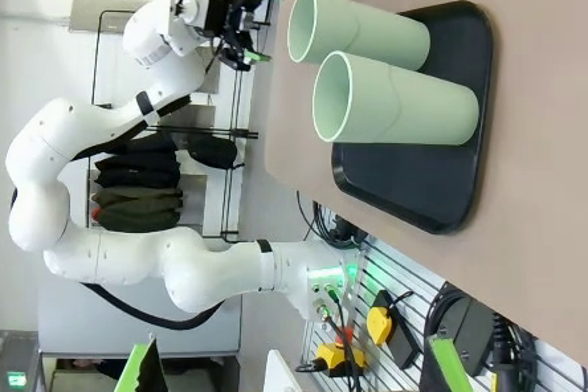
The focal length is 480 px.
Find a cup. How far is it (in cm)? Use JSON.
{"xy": [367, 99], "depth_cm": 41.4}
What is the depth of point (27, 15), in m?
3.751
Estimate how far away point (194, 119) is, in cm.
428.5
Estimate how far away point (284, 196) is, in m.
3.510
